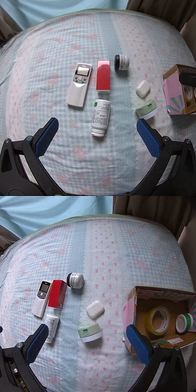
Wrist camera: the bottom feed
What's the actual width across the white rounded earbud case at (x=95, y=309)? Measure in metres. 0.060 metres
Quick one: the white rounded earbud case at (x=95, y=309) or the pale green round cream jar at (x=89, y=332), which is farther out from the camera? the white rounded earbud case
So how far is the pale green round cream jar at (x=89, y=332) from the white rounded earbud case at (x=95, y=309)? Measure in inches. 3.3 inches
